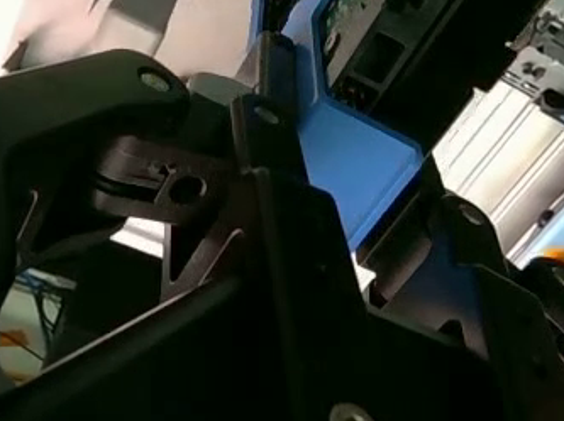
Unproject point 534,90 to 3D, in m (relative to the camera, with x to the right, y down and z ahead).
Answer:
(0.134, -0.064, 0.350)

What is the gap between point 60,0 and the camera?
0.440 m

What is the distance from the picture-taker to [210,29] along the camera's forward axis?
45.1 centimetres

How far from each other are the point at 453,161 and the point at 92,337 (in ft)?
3.094

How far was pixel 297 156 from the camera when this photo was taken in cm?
11.1

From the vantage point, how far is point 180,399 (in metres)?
0.070

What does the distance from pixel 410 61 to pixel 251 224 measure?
0.058m

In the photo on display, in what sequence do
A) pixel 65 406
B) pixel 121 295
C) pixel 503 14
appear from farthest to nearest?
pixel 121 295
pixel 503 14
pixel 65 406

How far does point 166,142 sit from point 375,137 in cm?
4.3

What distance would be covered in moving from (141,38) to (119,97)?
226 mm

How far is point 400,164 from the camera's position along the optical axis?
0.435 ft

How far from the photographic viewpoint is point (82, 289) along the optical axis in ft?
4.358

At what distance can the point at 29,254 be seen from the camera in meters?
0.096

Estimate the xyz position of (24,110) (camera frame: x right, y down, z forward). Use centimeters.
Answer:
(-3.4, -1.3, 8.9)

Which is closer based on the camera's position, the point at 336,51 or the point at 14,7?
the point at 336,51

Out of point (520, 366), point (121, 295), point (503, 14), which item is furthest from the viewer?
point (121, 295)

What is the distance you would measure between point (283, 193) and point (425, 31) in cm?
5.3

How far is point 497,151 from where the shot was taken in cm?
52.2

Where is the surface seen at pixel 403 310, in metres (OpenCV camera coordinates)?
(0.022, 0.018, 0.125)

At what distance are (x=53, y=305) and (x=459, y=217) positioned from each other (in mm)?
1504

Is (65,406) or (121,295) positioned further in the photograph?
(121,295)

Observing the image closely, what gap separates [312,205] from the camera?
9.5cm

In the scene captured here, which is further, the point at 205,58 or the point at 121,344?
the point at 205,58
